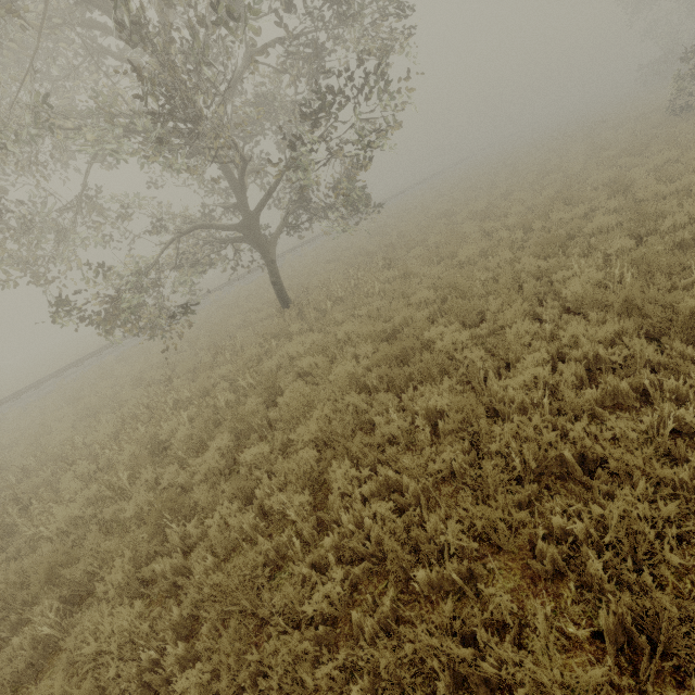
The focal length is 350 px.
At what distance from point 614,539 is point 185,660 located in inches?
158

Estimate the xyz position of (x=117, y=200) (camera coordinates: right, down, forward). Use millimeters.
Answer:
(-8189, -5247, 12391)

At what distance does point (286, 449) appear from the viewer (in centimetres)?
593

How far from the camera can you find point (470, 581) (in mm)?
3119

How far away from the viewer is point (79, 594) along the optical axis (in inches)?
195

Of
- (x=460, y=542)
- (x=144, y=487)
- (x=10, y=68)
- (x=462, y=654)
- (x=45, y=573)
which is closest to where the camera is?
(x=462, y=654)

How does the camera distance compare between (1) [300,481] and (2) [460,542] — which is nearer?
(2) [460,542]

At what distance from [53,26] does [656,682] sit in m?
15.8

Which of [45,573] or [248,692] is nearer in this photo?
[248,692]

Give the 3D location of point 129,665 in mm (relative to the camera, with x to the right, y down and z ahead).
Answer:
(-2083, 3039, 3324)

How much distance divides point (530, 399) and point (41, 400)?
67.5ft

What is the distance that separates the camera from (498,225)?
36.8ft

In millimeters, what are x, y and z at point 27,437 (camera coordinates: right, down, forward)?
(-11094, 3108, 12055)

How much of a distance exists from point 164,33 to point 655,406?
10028 mm

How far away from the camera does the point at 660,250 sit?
226 inches

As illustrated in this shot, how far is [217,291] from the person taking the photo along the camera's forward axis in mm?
23797

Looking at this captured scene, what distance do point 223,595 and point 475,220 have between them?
14.8 metres

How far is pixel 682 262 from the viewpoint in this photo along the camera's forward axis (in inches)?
220

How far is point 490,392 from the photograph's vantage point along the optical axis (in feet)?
16.2

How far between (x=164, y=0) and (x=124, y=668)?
1088 cm

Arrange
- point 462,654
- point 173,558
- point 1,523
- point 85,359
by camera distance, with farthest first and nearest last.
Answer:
point 85,359
point 1,523
point 173,558
point 462,654

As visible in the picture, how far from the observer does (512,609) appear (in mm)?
2619

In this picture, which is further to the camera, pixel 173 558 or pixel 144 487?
pixel 144 487
